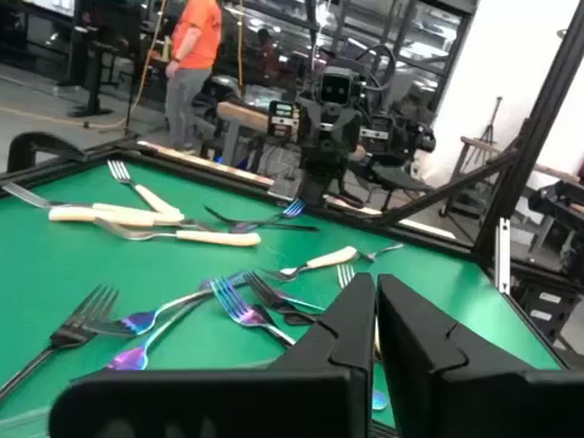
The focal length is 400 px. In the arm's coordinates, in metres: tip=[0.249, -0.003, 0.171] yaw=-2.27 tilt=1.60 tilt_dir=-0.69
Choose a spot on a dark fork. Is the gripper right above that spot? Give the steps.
Dark fork: pixel (71, 336)
Spot straight below the gripper: below the picture
Offset right in the picture ≈ -0.168 m
Offset up in the picture ≈ 0.156 m
Picture right, in the arm's axes = (cos(yaw), sin(yaw)) = (cos(-2.27), sin(-2.27)) = (-0.644, -0.765)
Picture up, in the arm's axes = (-sin(yaw), cos(yaw)) = (0.765, -0.644)
Move = offset right · picture right + offset up · picture up = -0.168 · (-0.644, -0.765) + 0.156 · (0.765, -0.644) = (0.228, 0.028) m
Target = tip + move = (0.249, -0.003) + (0.228, 0.028) = (0.477, 0.025) m
Distance to move = √(0.228² + 0.028²) = 0.230 m
Lined up (within 0.02 m)? 0.230 ≥ 0.02, so no
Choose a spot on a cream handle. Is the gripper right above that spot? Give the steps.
Cream handle: pixel (211, 237)
Spot straight below the gripper: below the picture
Offset right in the picture ≈ -0.133 m
Offset up in the picture ≈ 0.385 m
Picture right, in the arm's axes = (cos(yaw), sin(yaw)) = (cos(-2.27), sin(-2.27)) = (-0.644, -0.765)
Picture up, in the arm's axes = (-sin(yaw), cos(yaw)) = (0.765, -0.644)
Move = offset right · picture right + offset up · picture up = -0.133 · (-0.644, -0.765) + 0.385 · (0.765, -0.644) = (0.380, -0.146) m
Target = tip + move = (0.249, -0.003) + (0.380, -0.146) = (0.629, -0.149) m
Distance to move = √(0.380² + (-0.146)²) = 0.407 m
Lined up (within 0.02 m)? 0.407 ≥ 0.02, so no
